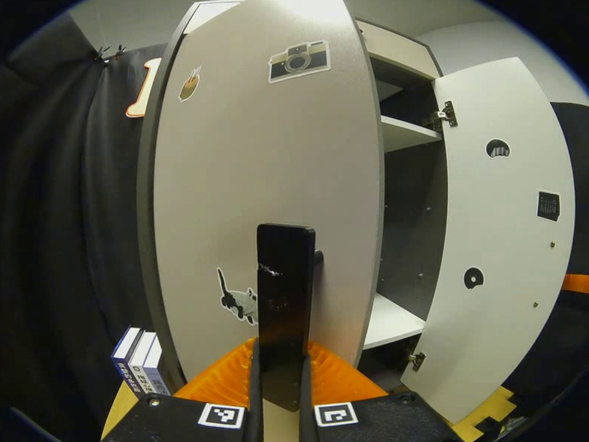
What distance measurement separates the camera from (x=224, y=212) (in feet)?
0.487

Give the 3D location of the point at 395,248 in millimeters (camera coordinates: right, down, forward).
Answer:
(231, 67, 507)

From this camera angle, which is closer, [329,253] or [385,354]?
[329,253]

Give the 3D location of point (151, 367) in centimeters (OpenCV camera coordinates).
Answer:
(-26.8, 31.2, 30.8)

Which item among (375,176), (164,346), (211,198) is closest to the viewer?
(375,176)

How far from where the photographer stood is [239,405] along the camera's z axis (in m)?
0.063

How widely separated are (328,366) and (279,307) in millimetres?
44

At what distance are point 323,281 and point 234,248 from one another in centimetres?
6.1

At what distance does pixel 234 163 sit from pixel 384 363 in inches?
22.35

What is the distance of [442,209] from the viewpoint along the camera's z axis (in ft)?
1.192

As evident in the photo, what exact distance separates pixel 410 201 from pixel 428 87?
275 millimetres

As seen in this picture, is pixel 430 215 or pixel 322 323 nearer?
pixel 322 323

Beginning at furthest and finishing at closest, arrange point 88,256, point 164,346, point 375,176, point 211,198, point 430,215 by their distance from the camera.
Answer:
point 88,256
point 430,215
point 164,346
point 211,198
point 375,176

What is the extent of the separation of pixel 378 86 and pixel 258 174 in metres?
0.445

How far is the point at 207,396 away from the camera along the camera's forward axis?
0.066 m

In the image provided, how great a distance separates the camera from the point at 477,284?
0.853 feet

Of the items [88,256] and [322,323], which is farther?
[88,256]

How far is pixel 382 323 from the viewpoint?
385 millimetres

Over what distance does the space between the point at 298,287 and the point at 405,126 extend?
348mm

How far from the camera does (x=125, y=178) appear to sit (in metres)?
0.538

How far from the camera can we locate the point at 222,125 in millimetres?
148

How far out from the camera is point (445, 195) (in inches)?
13.94

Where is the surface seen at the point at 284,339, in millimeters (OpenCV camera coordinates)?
(-4, 66, 104)
